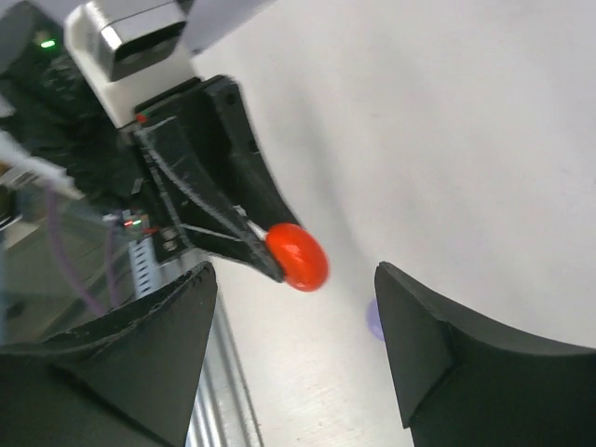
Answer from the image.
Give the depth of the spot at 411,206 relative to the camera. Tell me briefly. The range from the camera to the spot at 411,206 is 39.4cm.
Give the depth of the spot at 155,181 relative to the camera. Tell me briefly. The range from the camera to the spot at 155,181 is 22.9cm.
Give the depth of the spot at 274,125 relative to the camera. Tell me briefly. The range from the camera to the spot at 274,125 is 50.1cm.
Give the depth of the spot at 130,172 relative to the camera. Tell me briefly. The range from the camera to the spot at 130,172 is 42.6cm.
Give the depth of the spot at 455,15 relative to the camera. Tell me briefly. The range from the camera to the spot at 455,15 is 43.8cm.
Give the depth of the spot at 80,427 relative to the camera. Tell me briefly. The range from the camera to the spot at 80,427 is 6.2cm.
